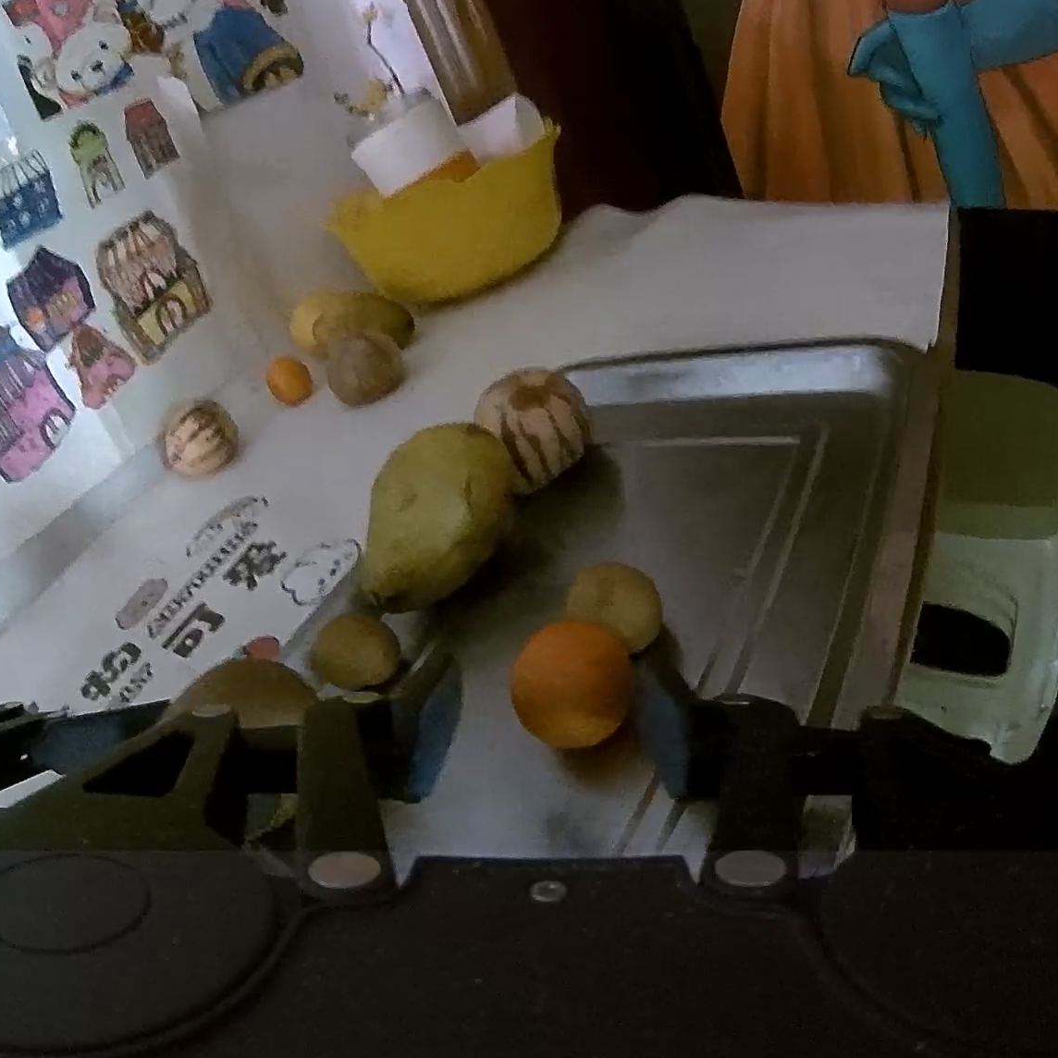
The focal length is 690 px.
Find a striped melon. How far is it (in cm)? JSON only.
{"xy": [533, 412], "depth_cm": 27.0}
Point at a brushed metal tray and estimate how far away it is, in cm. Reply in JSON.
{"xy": [733, 473], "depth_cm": 25.0}
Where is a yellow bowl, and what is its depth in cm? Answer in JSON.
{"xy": [440, 239], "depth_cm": 46.9}
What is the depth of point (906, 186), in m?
0.610
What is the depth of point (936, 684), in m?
0.640
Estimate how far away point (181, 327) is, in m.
0.464
